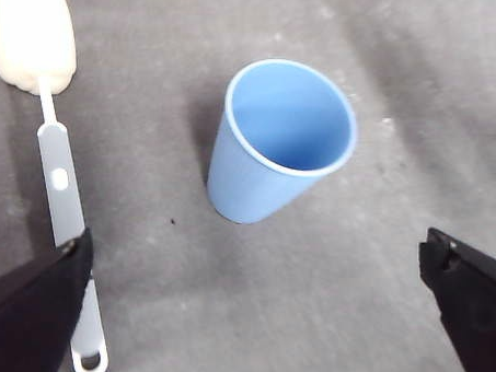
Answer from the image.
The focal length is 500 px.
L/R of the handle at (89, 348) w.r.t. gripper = left
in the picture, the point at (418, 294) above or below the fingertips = below
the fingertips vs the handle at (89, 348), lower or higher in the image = higher
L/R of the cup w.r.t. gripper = right
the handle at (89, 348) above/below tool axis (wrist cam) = 14.3 centimeters down
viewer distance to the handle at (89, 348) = 29.5 centimeters
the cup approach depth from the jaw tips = 22.9 centimeters
